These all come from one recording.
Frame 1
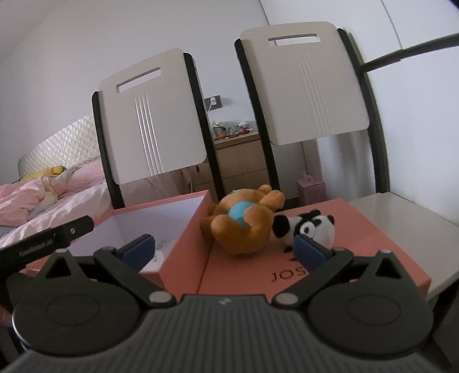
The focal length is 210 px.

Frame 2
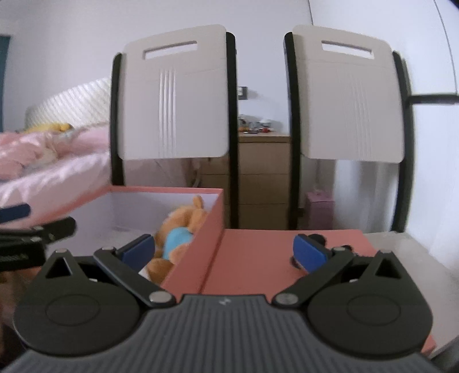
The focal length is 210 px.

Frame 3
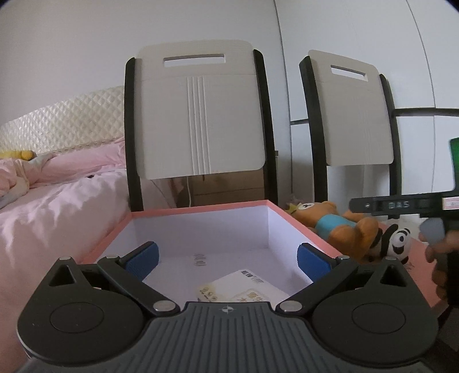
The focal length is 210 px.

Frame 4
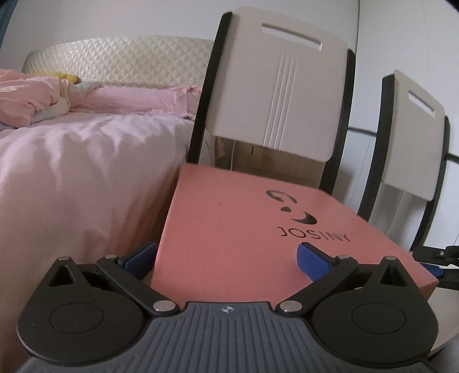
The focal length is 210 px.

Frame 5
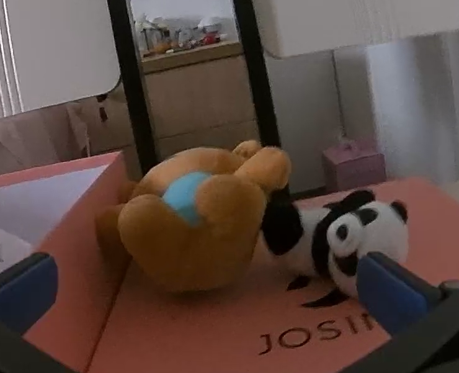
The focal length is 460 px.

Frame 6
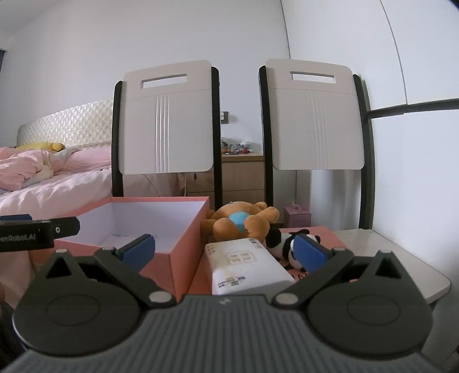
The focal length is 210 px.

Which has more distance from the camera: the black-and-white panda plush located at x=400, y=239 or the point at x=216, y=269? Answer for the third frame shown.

The point at x=216, y=269

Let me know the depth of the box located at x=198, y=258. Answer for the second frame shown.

0.262 meters

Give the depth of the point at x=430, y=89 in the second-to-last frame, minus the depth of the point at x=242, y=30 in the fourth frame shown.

0.422 meters

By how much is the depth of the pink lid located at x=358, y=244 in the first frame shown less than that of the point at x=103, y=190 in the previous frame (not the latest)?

0.108 meters

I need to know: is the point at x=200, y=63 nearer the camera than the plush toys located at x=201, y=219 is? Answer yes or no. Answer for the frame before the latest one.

No

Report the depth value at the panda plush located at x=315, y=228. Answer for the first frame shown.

0.269 meters

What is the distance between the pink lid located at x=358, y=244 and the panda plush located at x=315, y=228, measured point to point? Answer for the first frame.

0.091 meters

